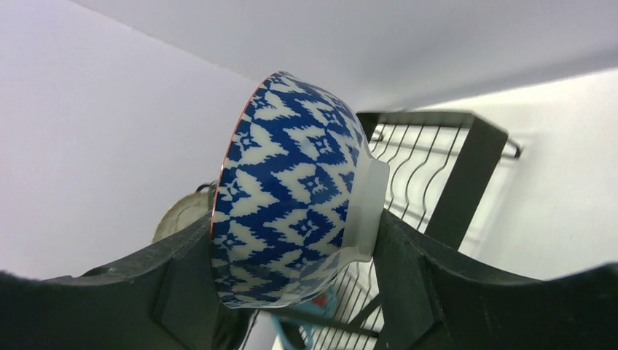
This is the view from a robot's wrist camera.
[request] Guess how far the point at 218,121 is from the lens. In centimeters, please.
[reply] 67.7 cm
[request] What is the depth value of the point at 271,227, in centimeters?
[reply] 10.8 cm
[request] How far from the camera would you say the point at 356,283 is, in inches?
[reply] 19.0 in
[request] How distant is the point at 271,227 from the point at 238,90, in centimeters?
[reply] 62.7 cm
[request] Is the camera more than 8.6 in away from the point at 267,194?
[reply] no
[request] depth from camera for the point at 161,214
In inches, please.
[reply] 25.5 in
